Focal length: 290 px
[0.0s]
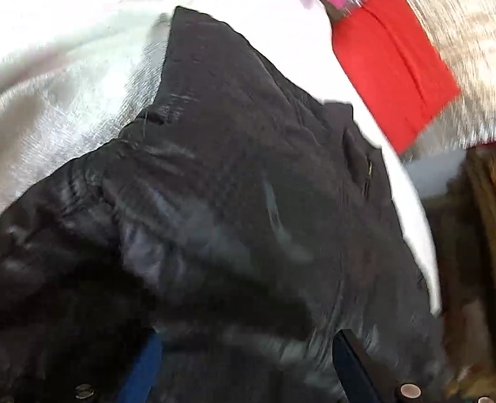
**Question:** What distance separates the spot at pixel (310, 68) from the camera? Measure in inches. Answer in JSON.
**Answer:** {"estimate_in": 16.2}

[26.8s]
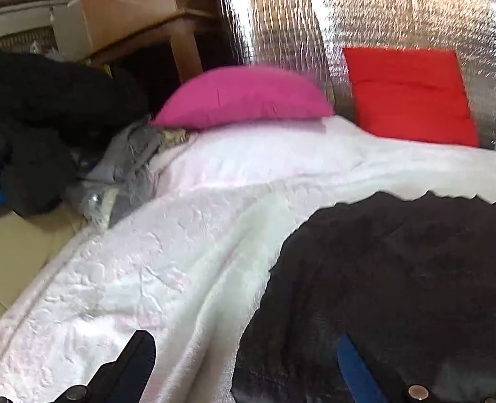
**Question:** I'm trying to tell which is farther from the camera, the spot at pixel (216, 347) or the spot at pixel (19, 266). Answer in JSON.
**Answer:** {"estimate": "spot at pixel (19, 266)"}

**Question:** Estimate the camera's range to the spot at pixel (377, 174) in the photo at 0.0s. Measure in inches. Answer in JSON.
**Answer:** {"estimate_in": 14.5}

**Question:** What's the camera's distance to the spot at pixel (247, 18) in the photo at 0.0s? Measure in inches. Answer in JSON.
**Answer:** {"estimate_in": 13.6}

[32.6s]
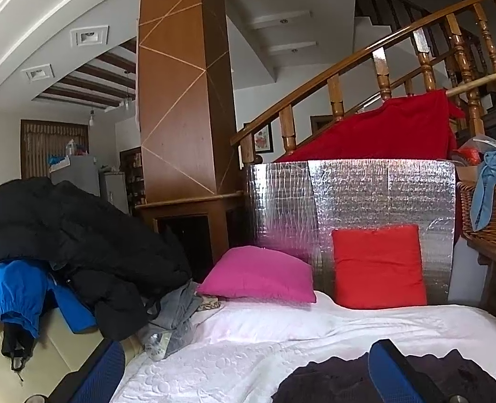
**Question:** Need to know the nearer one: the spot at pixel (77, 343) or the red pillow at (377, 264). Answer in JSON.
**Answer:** {"estimate": "spot at pixel (77, 343)"}

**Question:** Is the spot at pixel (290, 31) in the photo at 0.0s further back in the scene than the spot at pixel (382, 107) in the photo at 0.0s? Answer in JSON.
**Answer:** {"estimate": false}

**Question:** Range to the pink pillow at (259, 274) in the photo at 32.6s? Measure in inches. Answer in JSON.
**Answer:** {"estimate_in": 37.2}

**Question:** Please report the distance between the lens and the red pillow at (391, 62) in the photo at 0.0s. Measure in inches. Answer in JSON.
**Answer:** {"estimate_in": 24.5}

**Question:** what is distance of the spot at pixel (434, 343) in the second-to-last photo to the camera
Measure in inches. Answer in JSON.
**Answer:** {"estimate_in": 5.4}

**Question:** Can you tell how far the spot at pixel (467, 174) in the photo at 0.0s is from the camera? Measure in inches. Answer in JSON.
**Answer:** {"estimate_in": 33.2}

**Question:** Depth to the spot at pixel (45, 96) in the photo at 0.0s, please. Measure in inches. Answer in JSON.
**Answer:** {"estimate_in": 4.6}

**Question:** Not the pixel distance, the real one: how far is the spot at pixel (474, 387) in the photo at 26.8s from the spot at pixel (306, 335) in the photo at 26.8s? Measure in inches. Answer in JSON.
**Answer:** {"estimate_in": 4.7}

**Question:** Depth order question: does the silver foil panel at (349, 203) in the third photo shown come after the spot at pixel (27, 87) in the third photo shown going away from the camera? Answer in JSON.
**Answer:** {"estimate": false}

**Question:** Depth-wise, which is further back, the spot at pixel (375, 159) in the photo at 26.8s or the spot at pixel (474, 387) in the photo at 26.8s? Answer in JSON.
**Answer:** {"estimate": "spot at pixel (375, 159) in the photo at 26.8s"}

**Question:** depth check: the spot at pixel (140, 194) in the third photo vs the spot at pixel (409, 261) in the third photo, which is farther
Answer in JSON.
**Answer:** {"estimate": "spot at pixel (140, 194) in the third photo"}

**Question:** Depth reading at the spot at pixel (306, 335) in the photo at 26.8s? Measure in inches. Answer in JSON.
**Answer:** {"estimate_in": 6.7}

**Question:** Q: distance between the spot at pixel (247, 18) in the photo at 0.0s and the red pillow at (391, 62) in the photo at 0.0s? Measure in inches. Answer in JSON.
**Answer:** {"estimate_in": 18.6}

